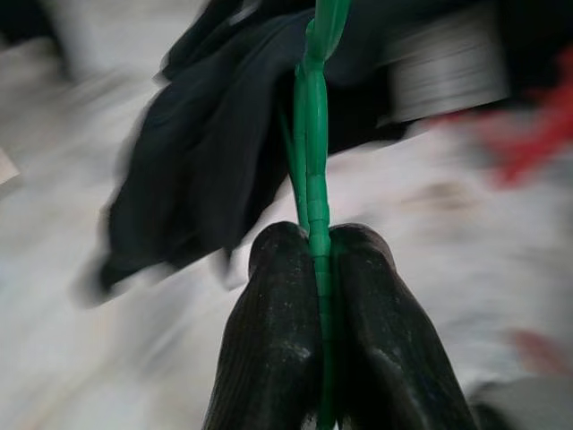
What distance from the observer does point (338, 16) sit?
0.08 meters

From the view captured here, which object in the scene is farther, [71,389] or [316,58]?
[71,389]

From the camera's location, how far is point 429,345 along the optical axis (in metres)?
0.06

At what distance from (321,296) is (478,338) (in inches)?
36.81

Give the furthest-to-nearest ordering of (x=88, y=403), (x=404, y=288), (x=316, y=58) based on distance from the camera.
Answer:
(x=88, y=403)
(x=316, y=58)
(x=404, y=288)

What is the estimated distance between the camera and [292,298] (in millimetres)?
62

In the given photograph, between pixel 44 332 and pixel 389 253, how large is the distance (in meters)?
0.97

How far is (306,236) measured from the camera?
0.08 m

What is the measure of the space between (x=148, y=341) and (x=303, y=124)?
0.85 metres

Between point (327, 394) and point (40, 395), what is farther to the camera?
point (40, 395)

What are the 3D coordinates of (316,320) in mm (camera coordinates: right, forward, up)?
(4, 61, -18)

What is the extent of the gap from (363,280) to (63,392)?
94.8cm

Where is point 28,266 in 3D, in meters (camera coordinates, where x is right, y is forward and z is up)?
(-0.624, 0.848, -0.125)

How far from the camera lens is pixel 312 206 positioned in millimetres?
90

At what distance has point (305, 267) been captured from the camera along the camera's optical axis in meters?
0.07

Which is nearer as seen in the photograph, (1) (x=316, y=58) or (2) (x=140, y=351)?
(1) (x=316, y=58)

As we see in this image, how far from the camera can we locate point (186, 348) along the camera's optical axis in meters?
0.82

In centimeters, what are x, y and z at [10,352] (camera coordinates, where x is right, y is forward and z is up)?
(-62.0, 79.1, -30.6)

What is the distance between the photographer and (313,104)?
93 mm

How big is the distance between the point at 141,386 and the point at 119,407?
0.06 meters

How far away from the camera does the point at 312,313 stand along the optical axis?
0.06 m

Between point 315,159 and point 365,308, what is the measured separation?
0.04 m

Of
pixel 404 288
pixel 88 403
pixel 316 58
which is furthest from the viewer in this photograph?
pixel 88 403
